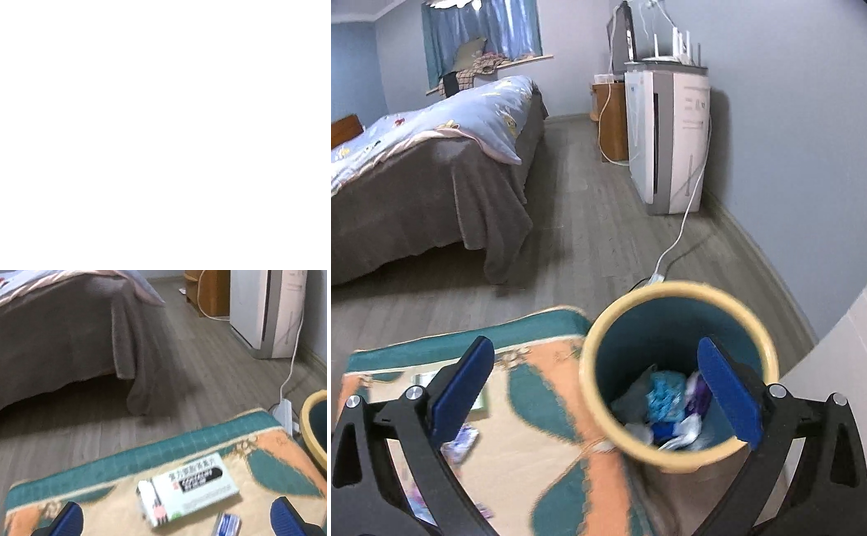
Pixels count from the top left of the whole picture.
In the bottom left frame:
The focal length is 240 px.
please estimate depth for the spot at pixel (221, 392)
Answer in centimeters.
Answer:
86.6 centimeters.
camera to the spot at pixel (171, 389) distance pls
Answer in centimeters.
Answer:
90.5 centimeters, roughly.
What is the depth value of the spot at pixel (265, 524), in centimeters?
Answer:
Maybe 25.9 centimeters.
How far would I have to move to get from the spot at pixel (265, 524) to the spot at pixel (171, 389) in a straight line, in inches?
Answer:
Best guess: 27.0 inches.
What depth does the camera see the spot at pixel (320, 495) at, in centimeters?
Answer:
Roughly 26.7 centimeters.
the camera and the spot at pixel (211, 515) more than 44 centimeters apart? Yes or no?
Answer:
No.
